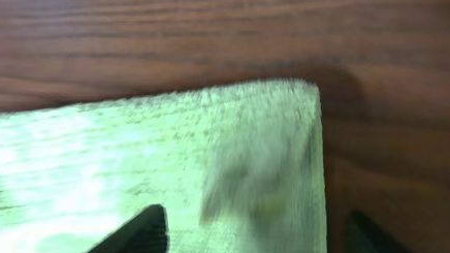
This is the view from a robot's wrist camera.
Determine if the end effector, advanced 11 centimeters along its pointing direction, would still be short of the cloth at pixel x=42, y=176.
no
